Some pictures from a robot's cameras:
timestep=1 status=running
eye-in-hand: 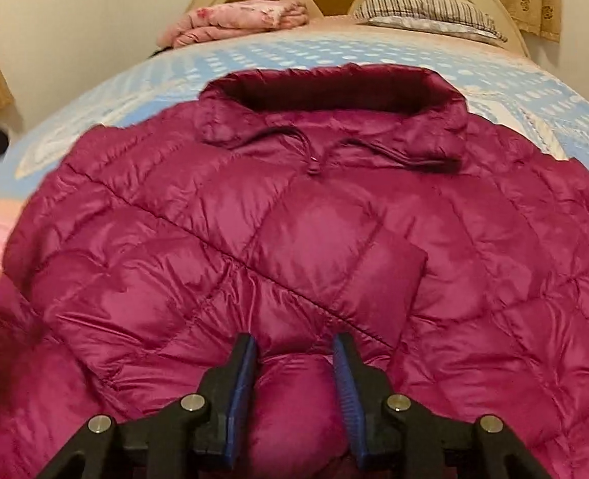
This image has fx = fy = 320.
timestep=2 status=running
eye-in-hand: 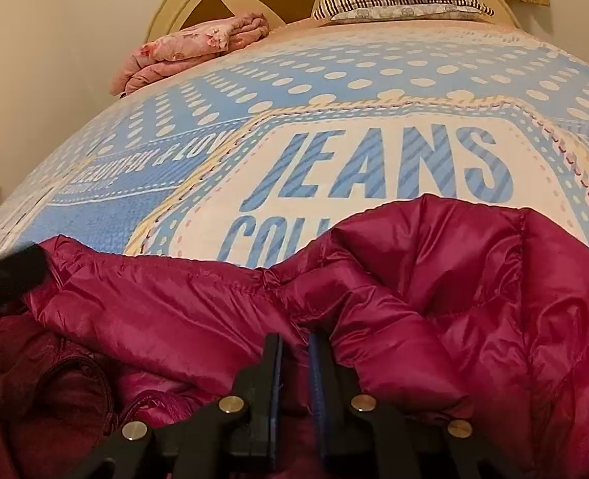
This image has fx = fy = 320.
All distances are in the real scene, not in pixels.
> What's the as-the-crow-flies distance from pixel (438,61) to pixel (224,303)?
I'd say 42.6 centimetres.
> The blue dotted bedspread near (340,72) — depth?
37.3 centimetres or so.
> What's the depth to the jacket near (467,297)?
About 9.3 centimetres.
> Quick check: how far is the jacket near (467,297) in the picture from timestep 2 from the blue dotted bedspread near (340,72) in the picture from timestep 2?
approx 36.9 centimetres
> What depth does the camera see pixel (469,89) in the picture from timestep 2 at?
Its depth is about 26.6 centimetres.
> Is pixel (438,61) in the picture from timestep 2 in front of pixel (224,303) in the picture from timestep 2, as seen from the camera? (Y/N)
N
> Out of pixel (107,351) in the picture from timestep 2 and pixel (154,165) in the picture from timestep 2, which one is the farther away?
Pixel (154,165) in the picture from timestep 2 is more distant.
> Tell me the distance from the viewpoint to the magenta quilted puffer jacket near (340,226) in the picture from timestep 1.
Roughly 13.4 centimetres.
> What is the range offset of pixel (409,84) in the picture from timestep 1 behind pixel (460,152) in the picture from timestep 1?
It's 4.9 centimetres deeper.
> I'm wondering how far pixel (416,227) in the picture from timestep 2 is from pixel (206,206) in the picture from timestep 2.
Around 14.9 centimetres, point to point.
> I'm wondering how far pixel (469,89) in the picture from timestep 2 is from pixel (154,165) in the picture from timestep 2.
About 33.8 centimetres.
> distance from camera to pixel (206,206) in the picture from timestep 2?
Depth: 21.1 centimetres.
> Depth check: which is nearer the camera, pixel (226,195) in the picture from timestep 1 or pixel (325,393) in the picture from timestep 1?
Closer: pixel (325,393) in the picture from timestep 1
